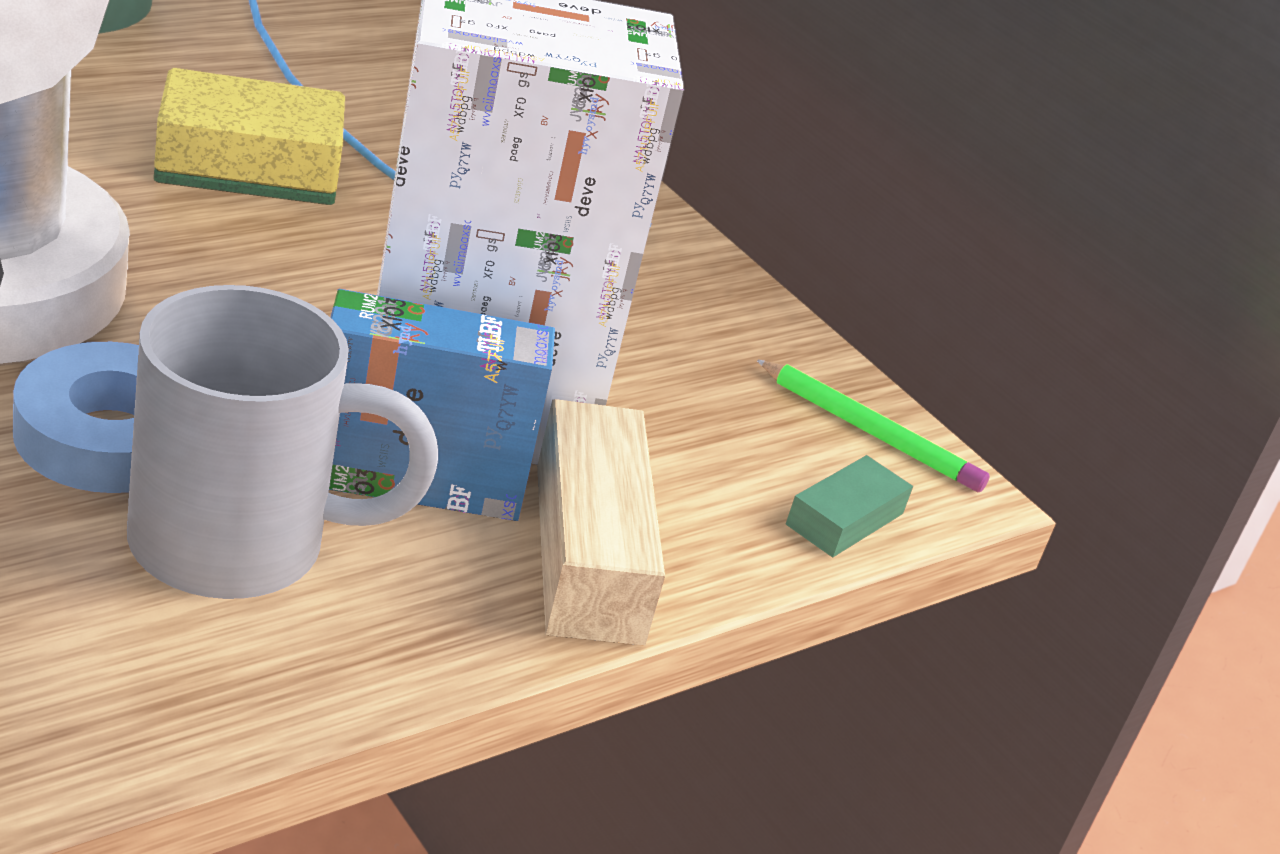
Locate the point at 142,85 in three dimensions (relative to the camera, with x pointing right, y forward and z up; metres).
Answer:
(-0.255, 0.944, 0.175)

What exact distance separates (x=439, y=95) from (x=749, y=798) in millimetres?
711

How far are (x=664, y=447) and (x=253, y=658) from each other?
220 millimetres

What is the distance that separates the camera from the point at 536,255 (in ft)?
2.277

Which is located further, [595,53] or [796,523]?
[796,523]

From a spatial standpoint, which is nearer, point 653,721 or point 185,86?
point 185,86

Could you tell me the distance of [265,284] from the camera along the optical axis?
819mm

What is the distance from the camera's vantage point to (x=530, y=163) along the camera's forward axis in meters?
0.671

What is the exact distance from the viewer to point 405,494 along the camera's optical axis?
0.661 metres

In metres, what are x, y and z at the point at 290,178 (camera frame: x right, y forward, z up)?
(-0.166, 0.874, 0.118)

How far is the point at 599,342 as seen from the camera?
2.357 feet

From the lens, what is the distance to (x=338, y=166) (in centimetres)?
87.4

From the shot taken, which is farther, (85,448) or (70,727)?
(85,448)

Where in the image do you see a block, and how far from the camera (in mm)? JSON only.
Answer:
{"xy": [849, 505], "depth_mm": 750}

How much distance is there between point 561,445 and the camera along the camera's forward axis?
0.706m

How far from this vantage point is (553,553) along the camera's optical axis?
0.676m

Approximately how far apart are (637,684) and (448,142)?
8.28 inches

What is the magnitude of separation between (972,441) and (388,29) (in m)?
0.407
